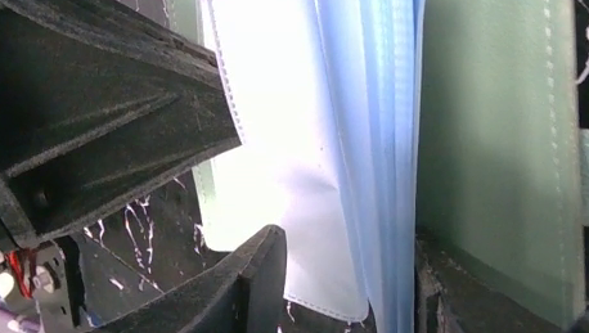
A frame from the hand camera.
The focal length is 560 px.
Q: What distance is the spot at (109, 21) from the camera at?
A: ~6.0 inches
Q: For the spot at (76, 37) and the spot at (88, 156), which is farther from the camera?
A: The spot at (88, 156)
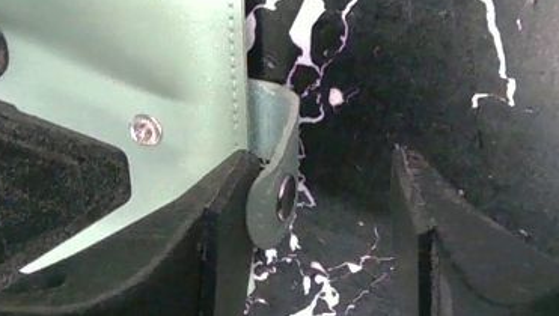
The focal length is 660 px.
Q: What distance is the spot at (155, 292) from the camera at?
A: ~3.0 inches
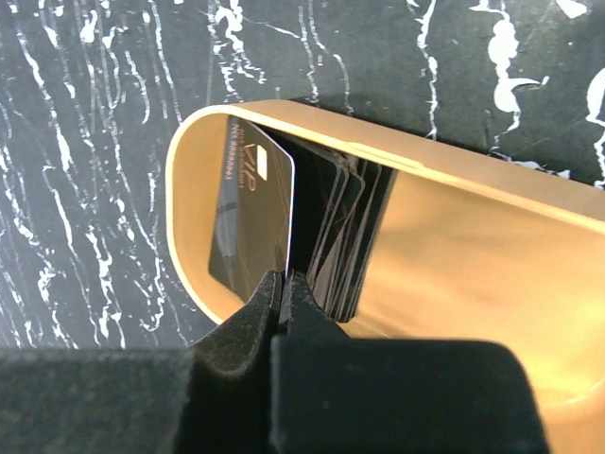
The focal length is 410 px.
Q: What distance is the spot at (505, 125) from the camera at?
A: ~5.5 inches
